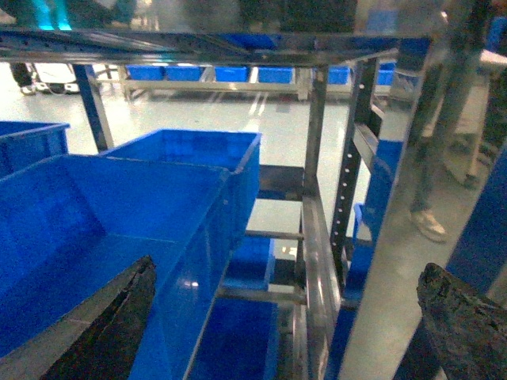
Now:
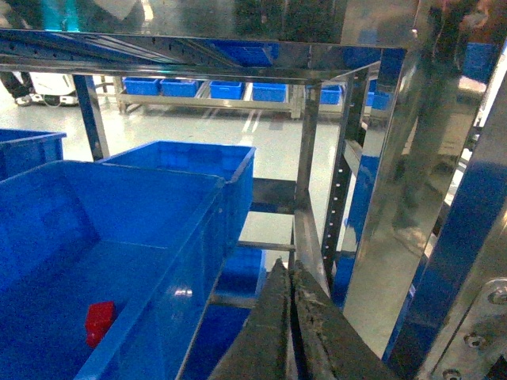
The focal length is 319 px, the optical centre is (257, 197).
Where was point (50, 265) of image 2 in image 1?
[57, 260]
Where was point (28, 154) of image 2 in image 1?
[32, 147]
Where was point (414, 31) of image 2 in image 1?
[444, 15]
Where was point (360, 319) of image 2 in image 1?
[374, 331]
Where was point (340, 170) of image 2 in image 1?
[349, 155]
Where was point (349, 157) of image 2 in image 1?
[359, 142]
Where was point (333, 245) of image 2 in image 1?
[343, 231]
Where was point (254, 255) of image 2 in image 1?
[262, 242]
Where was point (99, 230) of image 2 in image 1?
[104, 224]
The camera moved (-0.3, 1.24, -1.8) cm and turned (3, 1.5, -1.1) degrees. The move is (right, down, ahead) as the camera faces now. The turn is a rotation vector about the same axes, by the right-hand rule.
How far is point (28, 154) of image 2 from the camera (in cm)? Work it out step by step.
In image 1: (32, 147)
Lens distortion: small
Corrected for the turn = (32, 147) rotated by (-3, -1.5, 1.1) degrees = (22, 159)
Disparity in x = 22 - 28 = -6 px, too small to triangulate
Estimated depth ≈ 91.5 cm
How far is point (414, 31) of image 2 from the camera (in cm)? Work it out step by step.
In image 1: (444, 15)
Lens distortion: small
Corrected for the turn = (444, 15) rotated by (-3, -1.5, 1.1) degrees = (431, 42)
Disparity in x = 431 - 414 = 17 px
Pixels from centre = 431 - 257 = 174 px
Depth = (focal length * move right - pixels from centre * move ahead) / disparity = (319 * (-0.3) - 174 * (-1.8)) / 17 = (-95.7 - (-313.2)) / 17 = 217.5 / 17 = 12.8 cm
